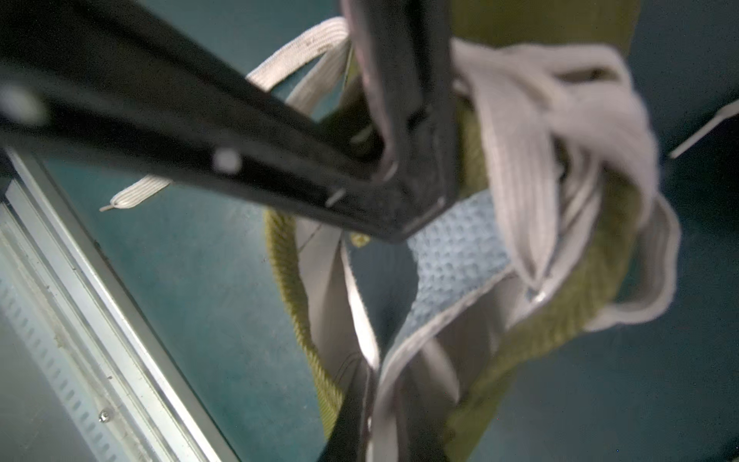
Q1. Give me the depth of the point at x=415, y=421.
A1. 0.065 m

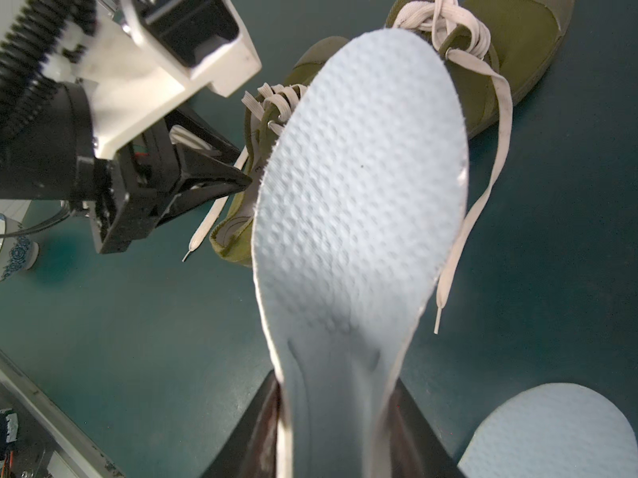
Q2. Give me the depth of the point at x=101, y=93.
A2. 0.136 m

